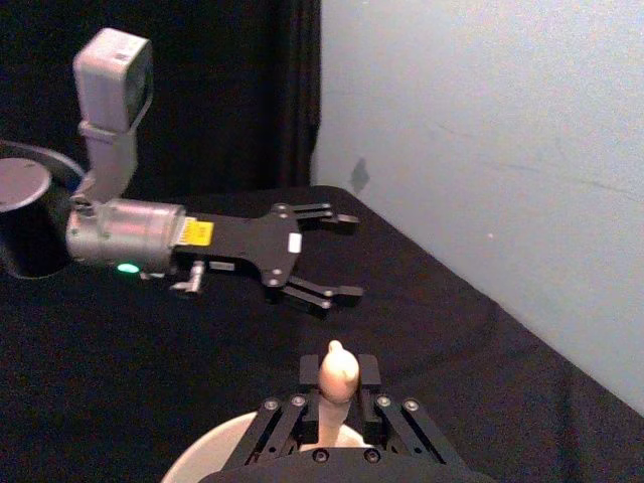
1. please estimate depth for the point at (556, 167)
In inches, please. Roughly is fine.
16in from the camera.
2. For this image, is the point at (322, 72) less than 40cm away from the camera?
nope
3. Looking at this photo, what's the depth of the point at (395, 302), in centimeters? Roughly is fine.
49cm from the camera.
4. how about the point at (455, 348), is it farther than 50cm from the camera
nope
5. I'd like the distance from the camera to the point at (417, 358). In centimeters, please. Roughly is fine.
Depth: 40cm.
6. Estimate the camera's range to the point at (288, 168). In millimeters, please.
939mm.
